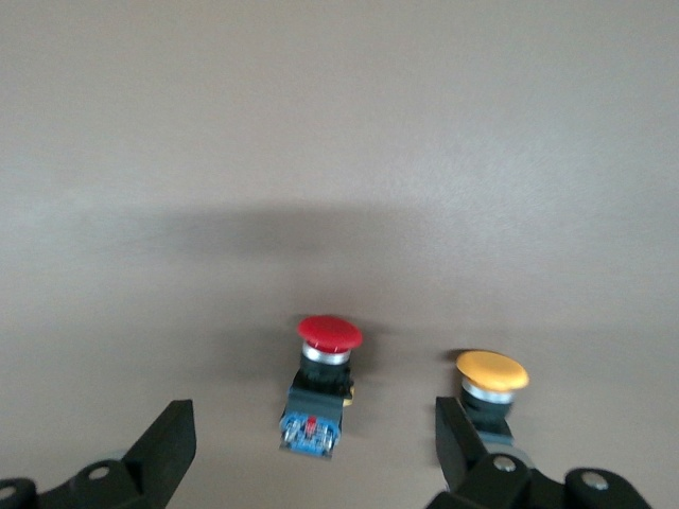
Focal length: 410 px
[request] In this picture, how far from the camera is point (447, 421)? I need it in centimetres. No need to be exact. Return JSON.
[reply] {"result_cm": 13}
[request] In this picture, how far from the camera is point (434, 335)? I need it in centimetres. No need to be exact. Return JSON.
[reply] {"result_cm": 25}
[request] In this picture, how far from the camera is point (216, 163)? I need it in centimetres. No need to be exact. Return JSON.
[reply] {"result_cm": 25}
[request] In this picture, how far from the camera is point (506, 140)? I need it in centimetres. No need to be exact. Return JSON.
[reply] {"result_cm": 23}
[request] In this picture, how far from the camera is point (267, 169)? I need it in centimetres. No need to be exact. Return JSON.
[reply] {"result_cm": 25}
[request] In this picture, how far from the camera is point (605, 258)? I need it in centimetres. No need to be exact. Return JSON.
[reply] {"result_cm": 23}
